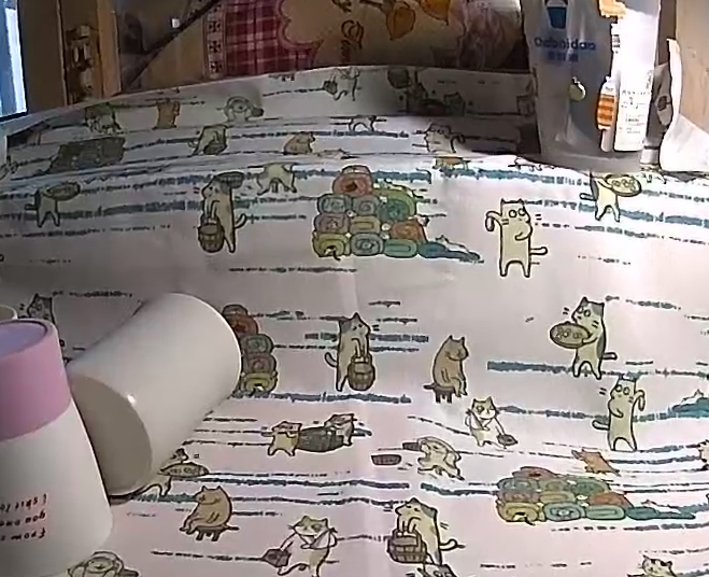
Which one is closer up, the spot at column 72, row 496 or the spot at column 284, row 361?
the spot at column 72, row 496
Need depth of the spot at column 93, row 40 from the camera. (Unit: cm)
56.6 cm
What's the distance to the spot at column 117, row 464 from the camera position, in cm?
30.9 cm
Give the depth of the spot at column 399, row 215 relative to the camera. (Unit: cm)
43.8 cm
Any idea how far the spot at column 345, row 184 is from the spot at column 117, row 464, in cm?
23.0 cm
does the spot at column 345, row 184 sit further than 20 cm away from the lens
yep
